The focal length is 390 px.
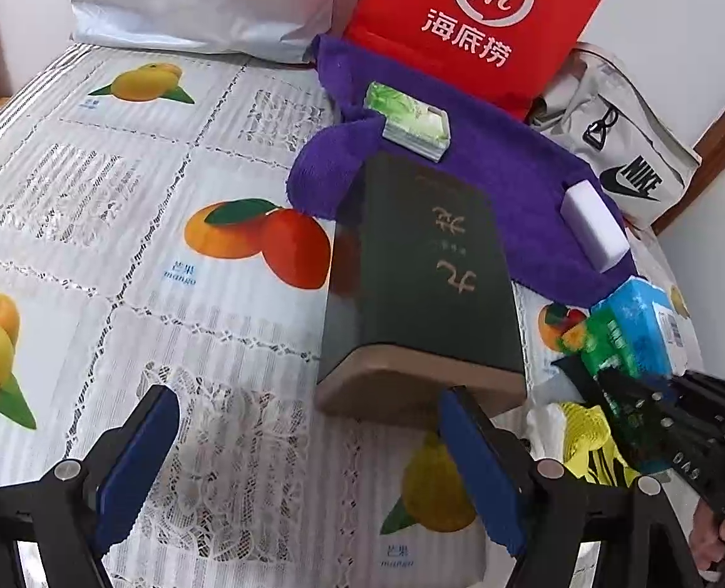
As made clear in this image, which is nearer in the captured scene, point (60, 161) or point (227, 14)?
point (60, 161)

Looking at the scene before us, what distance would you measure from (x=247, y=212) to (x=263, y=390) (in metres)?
0.103

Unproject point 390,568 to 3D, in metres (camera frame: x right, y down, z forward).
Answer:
(0.017, 0.125, 0.143)

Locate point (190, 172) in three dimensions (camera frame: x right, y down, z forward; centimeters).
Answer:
(-10.3, -7.4, 20.9)

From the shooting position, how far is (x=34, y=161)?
165 mm

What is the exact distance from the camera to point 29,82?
19.2cm

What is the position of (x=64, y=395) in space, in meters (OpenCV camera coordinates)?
(-0.124, 0.044, 0.122)

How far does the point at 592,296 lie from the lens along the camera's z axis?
0.291 meters

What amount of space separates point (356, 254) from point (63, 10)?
1.855 ft

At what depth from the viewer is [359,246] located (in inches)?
6.34

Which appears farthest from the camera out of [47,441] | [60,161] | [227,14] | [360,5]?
[360,5]

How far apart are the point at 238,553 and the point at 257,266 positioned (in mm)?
141

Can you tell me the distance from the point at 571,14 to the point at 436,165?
0.804 feet

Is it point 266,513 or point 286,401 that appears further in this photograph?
point 286,401

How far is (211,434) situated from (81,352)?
2.74 inches

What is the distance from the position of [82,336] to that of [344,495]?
0.455 ft

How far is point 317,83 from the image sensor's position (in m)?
0.320

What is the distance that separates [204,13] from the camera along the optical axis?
8.98 inches

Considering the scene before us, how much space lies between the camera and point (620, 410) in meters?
0.219

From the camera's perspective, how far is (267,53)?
28.6 cm

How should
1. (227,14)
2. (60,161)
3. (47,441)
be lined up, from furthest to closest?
1. (227,14)
2. (60,161)
3. (47,441)

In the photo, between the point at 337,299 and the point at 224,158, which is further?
the point at 224,158

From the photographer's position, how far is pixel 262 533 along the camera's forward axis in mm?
132
